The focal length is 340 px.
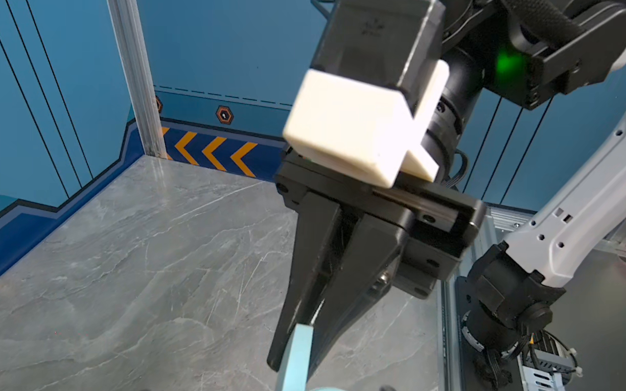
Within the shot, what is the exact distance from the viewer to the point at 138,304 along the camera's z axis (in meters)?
0.51

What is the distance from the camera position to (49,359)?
42.4cm

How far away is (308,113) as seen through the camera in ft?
0.33

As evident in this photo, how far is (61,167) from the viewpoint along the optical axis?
2.093ft

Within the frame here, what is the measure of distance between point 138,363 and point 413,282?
0.42 meters

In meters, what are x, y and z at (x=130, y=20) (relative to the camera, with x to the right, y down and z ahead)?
(-0.396, -0.351, 0.707)

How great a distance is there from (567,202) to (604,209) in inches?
1.13

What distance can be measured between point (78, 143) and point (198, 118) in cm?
27.1

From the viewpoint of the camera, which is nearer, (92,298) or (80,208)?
(92,298)

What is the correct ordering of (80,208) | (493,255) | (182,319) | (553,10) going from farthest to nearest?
1. (80,208)
2. (182,319)
3. (493,255)
4. (553,10)

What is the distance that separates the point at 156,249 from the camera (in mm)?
597

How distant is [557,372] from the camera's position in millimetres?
502

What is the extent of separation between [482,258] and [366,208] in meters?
0.36

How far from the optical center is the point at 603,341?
0.55 meters

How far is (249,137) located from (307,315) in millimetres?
696

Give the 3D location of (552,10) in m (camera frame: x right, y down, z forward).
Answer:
(0.120, -0.088, 0.199)

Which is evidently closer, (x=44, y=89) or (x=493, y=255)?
(x=493, y=255)

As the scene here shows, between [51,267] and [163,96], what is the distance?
449 mm

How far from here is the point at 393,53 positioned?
9.7 centimetres

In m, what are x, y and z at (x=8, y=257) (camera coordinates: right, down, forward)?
(-0.556, 0.105, 0.552)

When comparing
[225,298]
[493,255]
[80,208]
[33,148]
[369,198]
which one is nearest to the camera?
[369,198]

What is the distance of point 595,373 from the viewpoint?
50.8 cm

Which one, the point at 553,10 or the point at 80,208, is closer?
the point at 553,10
